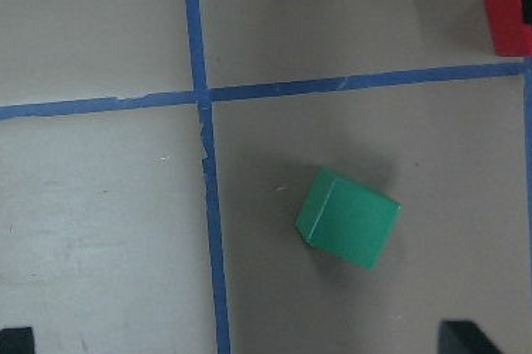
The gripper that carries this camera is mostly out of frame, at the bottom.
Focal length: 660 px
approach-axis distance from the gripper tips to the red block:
0.299 m
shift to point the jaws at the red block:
0.213 m to the right and 0.067 m up
